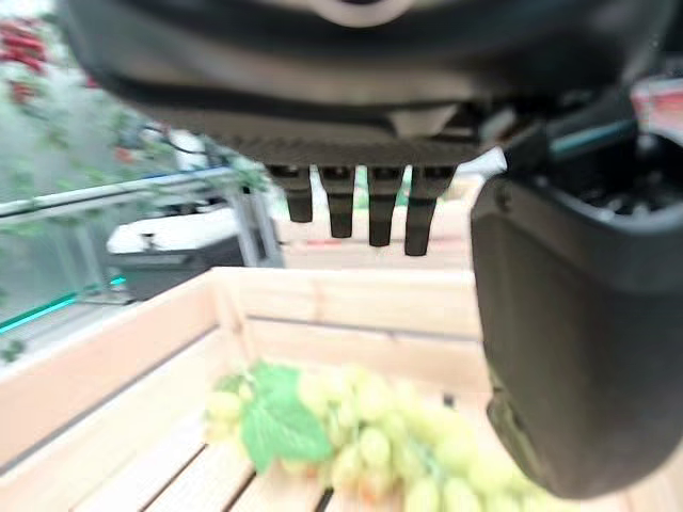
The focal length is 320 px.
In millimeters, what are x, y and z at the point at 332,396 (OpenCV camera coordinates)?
(-18, 92, 230)

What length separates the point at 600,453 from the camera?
2.82 inches

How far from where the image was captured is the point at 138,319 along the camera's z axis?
11.85 inches

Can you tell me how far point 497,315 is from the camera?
81mm

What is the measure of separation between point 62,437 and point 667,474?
395mm

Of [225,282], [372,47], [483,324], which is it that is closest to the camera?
[372,47]

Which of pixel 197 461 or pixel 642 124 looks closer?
pixel 642 124

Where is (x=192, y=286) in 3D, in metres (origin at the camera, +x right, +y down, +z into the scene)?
(-0.178, 0.021, 0.350)

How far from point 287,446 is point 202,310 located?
20.1 cm

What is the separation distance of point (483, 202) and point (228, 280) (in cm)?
33.5

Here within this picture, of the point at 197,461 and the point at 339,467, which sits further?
the point at 197,461

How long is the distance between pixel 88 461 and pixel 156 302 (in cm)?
13.8

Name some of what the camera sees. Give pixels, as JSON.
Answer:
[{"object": "grapes", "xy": [368, 430]}]

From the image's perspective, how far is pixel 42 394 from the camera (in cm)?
23.8

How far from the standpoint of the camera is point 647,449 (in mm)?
69

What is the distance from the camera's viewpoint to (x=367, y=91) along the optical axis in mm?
47

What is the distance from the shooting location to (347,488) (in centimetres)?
21.0

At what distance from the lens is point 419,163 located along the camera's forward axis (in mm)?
71
